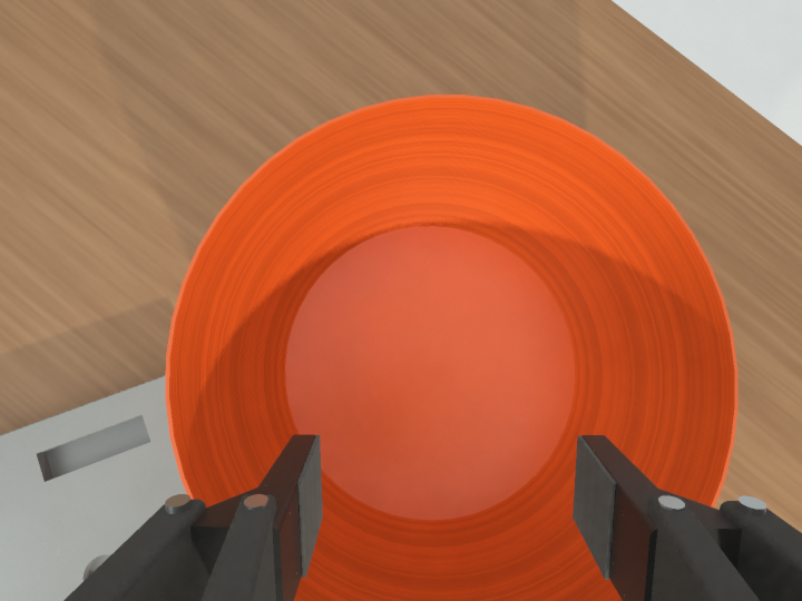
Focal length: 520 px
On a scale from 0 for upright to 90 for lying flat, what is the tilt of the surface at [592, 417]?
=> 29°.
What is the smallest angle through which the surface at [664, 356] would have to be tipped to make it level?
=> 72°.
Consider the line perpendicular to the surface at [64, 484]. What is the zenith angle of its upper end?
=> 0°.
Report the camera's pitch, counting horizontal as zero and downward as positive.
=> 81°.
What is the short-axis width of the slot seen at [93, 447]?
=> 1.4 cm.
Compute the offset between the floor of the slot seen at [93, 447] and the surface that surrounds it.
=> 0.7 cm.
